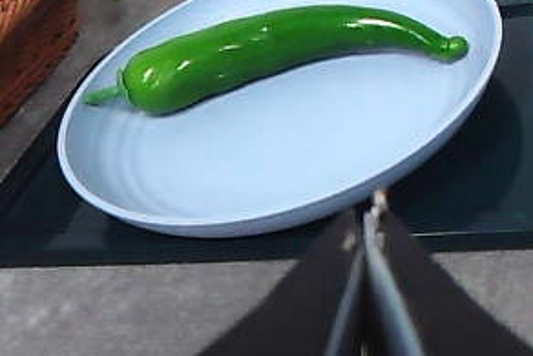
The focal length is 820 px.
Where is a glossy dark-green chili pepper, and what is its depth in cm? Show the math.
Position in the image: (201, 64)
Endpoints: (118, 80), (423, 24)
Apparent span = √((423 − 118)² + (80 − 24)²) = 310 px
True span ≈ 14.4 cm
Distance from the camera = focal length × true span ÷ apparent span = 820 × 14.4 ÷ 310 = 38.1 cm
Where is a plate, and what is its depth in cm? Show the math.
Position in the image: (287, 148)
Endpoints: (71, 184), (496, 7)
Apparent span = √((496 − 71)² + (184 − 7)²) = 460 px
True span ≈ 18.9 cm
Distance from the camera = focal length × true span ÷ apparent span = 820 × 18.9 ÷ 460 = 33.7 cm
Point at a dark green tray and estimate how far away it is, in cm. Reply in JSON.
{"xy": [519, 179], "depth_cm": 30.7}
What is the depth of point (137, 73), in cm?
38.0
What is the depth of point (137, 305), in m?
0.30
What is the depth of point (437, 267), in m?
0.11
